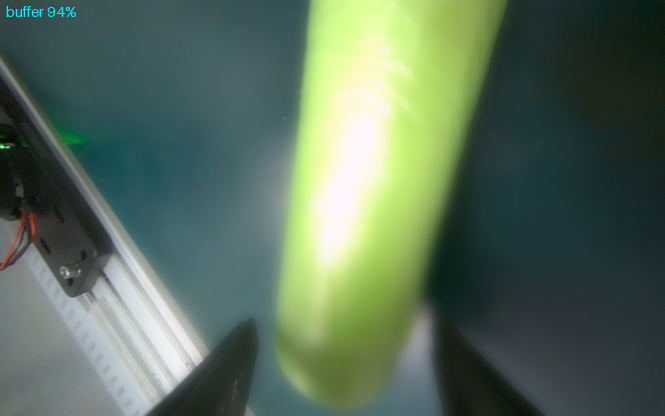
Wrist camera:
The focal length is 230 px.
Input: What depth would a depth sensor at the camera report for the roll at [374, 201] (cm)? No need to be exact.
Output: roughly 6 cm
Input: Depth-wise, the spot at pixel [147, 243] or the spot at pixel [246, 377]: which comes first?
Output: the spot at pixel [246, 377]
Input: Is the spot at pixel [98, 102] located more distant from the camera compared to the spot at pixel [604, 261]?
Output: yes
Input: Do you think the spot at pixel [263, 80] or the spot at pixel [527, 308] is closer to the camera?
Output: the spot at pixel [527, 308]
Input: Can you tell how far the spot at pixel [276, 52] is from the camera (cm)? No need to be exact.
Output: roughly 11 cm
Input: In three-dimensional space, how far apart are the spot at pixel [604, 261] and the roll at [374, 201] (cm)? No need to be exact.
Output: roughly 9 cm
